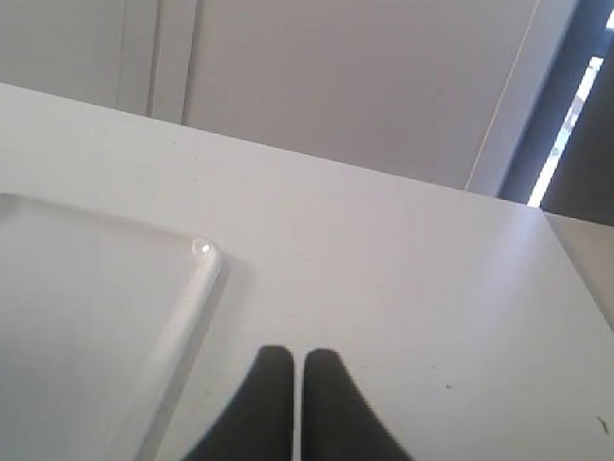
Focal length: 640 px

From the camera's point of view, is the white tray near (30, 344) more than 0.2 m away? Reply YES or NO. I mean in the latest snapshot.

YES.

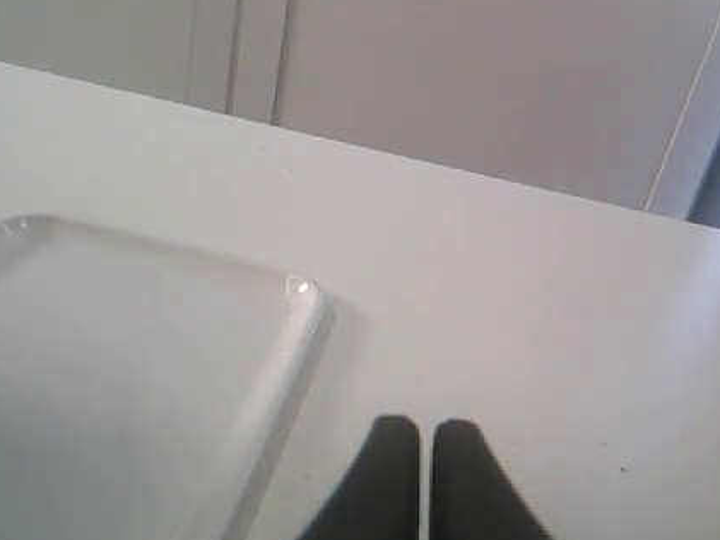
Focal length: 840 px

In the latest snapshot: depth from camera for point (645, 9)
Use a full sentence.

Point (645, 9) is at a depth of 1.02 m.

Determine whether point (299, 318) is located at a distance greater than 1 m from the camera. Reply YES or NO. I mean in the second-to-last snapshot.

NO.

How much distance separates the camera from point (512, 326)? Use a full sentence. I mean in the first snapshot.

Point (512, 326) has a depth from the camera of 0.51 m.

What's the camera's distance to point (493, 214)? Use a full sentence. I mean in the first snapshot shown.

From the look of it, point (493, 214) is 0.71 m from the camera.

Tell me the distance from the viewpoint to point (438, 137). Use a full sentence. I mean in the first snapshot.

The distance between the lens and point (438, 137) is 1.14 m.

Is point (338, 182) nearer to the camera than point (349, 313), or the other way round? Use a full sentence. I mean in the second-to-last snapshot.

Point (349, 313) and point (338, 182) differ in depth, and the closer of them is point (349, 313).

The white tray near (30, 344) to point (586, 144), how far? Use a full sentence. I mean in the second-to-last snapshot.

The 3D distance between the white tray near (30, 344) and point (586, 144) comes to 0.92 m.

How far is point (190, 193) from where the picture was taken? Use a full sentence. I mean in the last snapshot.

The camera sees point (190, 193) at a depth of 0.62 m.

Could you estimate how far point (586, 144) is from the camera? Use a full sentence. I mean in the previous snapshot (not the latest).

The depth of point (586, 144) is 1.04 m.

